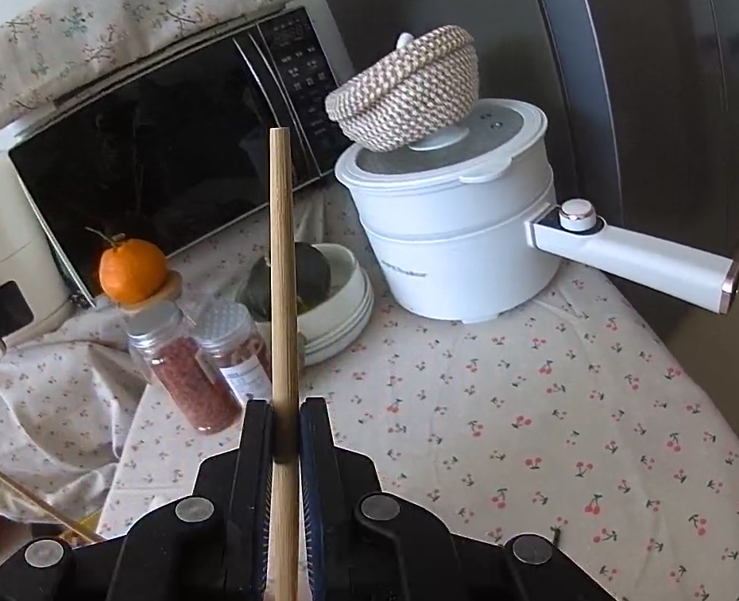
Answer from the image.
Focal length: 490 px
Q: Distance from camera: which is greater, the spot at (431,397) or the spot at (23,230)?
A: the spot at (23,230)
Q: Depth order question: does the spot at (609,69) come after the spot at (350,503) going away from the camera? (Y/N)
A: Y
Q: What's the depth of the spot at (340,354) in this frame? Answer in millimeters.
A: about 550 millimetres
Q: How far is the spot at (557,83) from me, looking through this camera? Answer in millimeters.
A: about 531 millimetres
